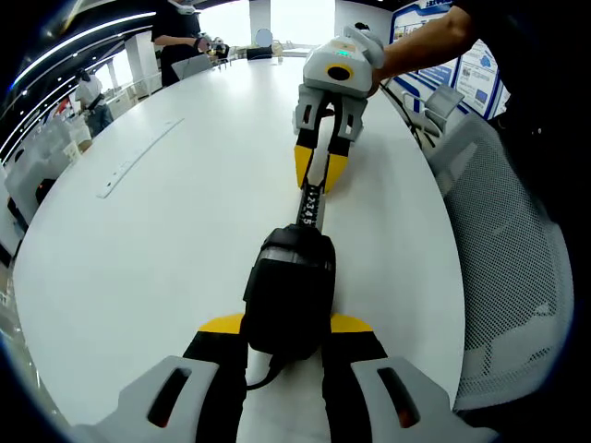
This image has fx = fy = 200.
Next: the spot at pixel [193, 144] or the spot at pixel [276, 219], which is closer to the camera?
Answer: the spot at pixel [276, 219]
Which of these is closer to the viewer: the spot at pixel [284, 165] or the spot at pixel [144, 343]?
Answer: the spot at pixel [144, 343]
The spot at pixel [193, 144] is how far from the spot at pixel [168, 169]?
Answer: around 7.6 centimeters
